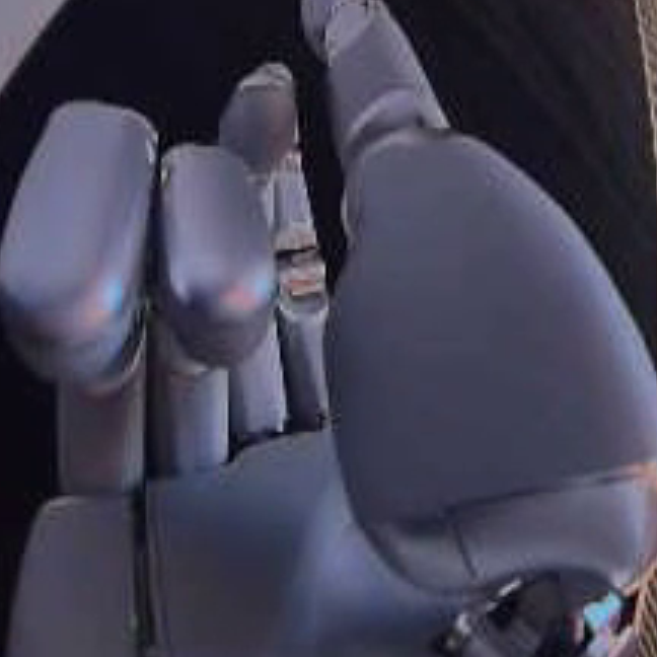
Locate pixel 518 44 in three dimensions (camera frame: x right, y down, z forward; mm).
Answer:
(546, -623, 952)

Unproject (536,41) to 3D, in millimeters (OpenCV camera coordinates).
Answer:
(639, -668, 997)

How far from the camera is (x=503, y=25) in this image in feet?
3.019

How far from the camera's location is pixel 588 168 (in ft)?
3.574

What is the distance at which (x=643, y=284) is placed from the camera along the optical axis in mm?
1227

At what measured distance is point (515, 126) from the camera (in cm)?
92.2

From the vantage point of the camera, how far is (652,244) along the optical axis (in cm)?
129.4

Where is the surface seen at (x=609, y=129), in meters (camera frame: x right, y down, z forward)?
(1.031, -0.525, 1.189)

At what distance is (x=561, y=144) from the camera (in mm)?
1021

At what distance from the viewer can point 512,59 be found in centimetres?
93.0

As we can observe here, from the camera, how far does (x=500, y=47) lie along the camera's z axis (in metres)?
0.906

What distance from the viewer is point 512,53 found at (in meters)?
0.933
